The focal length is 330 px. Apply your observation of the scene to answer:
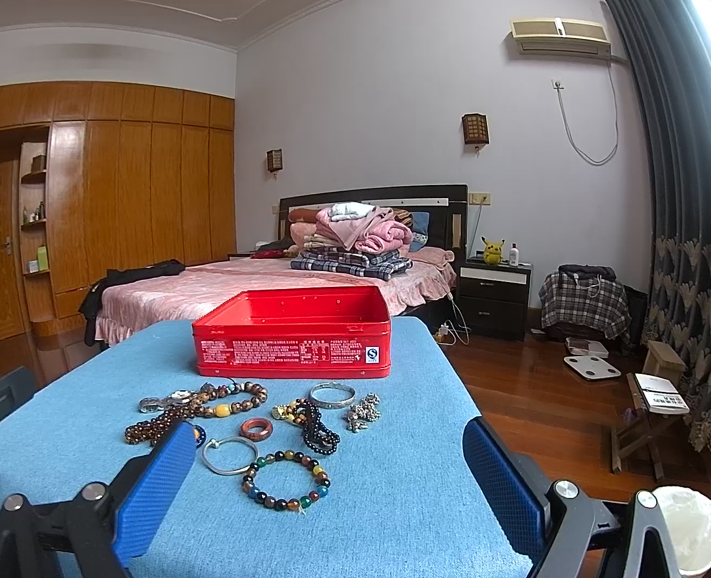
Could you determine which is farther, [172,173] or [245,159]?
[245,159]

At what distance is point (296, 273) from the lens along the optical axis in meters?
1.68

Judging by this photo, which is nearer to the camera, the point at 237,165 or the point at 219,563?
the point at 219,563

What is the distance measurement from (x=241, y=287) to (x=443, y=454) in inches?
48.30

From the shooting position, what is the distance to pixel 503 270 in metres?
1.99

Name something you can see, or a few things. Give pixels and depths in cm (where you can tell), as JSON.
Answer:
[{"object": "tin", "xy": [294, 349], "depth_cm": 37.4}, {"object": "bed", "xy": [242, 287]}, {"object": "jewelry", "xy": [285, 477], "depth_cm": 21.2}]

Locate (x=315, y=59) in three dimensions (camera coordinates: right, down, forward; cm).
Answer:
(-36.9, -249.9, 295.0)

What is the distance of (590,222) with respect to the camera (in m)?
1.94

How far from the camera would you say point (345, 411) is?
0.31 m

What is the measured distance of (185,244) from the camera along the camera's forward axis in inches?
134.46

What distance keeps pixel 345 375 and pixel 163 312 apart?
932mm

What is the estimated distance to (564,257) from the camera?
6.863ft

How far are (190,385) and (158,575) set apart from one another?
0.27 meters

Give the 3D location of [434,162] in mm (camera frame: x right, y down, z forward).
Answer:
(649, -1042, 2534)

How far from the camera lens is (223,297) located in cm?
110.2

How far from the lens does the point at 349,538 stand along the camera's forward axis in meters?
0.16

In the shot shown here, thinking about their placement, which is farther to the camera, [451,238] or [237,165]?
[237,165]

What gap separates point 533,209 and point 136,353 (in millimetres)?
2503
